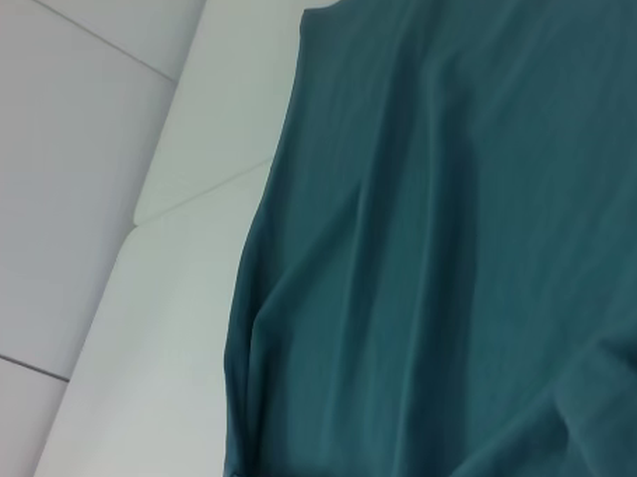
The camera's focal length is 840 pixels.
Taking depth into account, point (51, 375) and point (347, 260) are 56 cm apart.
A string stretched from point (426, 53) to point (143, 32) would measure 61 cm.
Going straight from point (210, 444) to point (32, 147) covers 53 cm.
Depth-wise, of point (347, 260) and point (51, 375), the nearer is point (347, 260).
Measured from the camera, point (210, 444) is 60 cm away.
